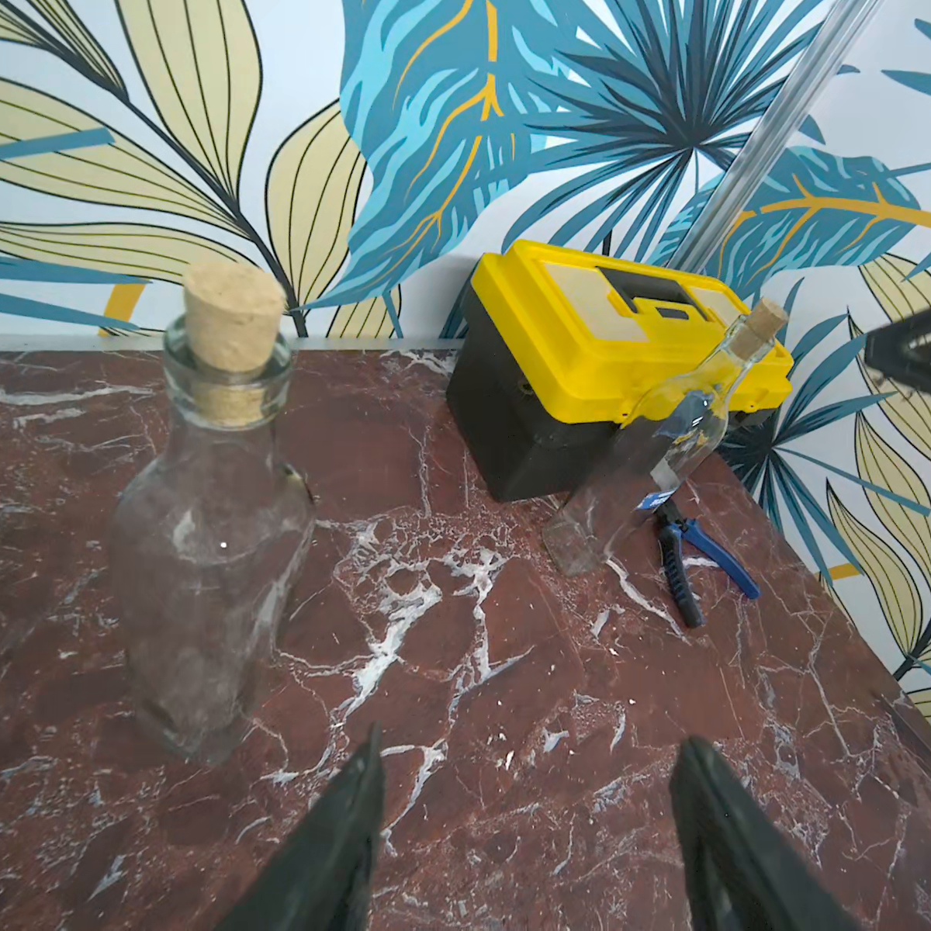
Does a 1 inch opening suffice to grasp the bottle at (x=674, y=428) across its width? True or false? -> False
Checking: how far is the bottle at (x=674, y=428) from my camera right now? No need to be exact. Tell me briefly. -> Close to 15 inches.
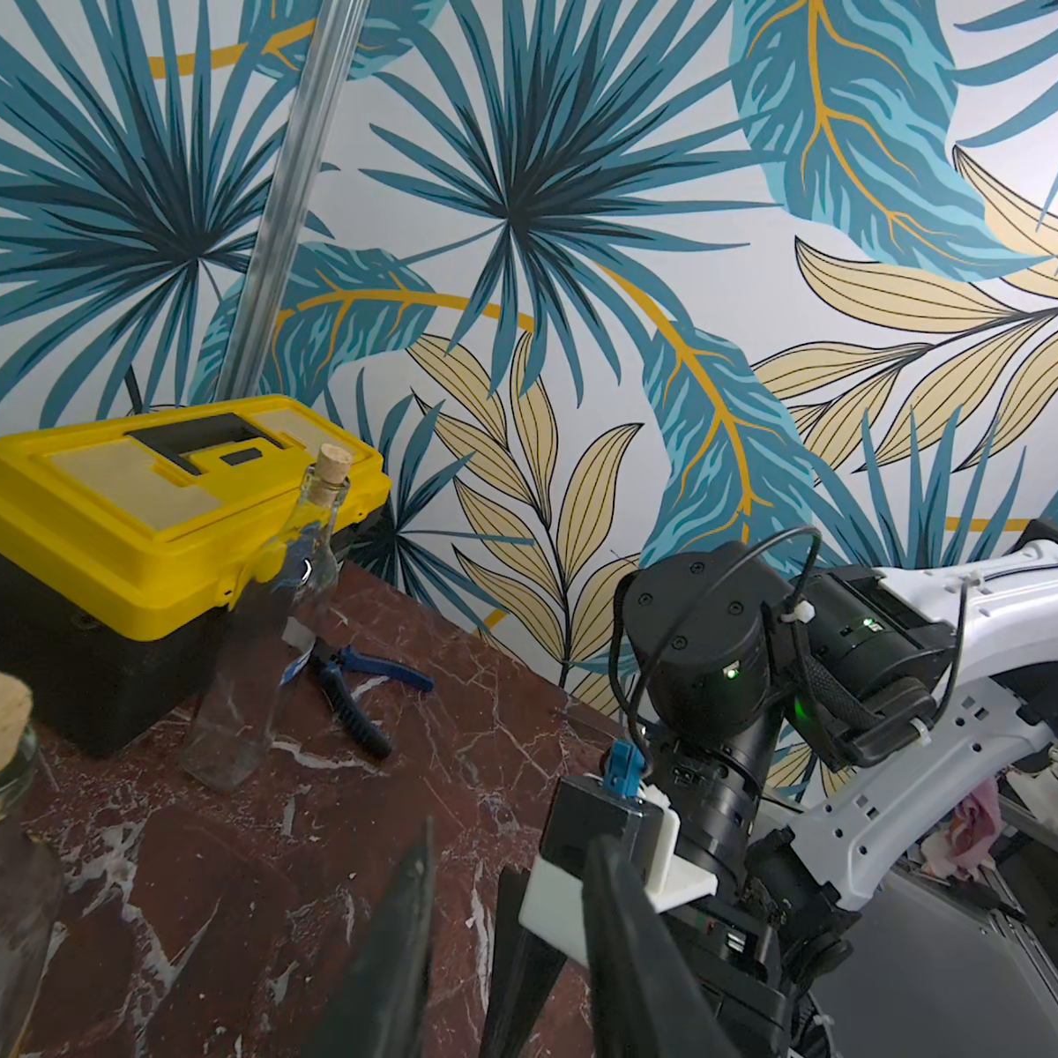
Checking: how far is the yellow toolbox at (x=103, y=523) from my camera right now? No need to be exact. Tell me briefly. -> Close to 15 inches.
